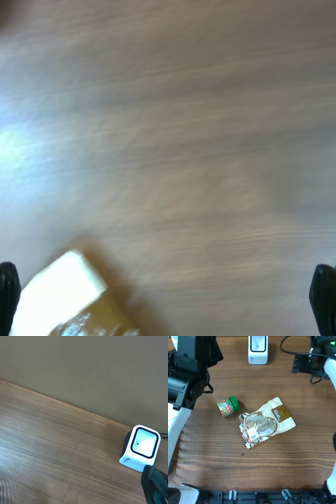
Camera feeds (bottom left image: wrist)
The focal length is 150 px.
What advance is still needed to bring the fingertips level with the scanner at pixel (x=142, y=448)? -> 30.2 cm
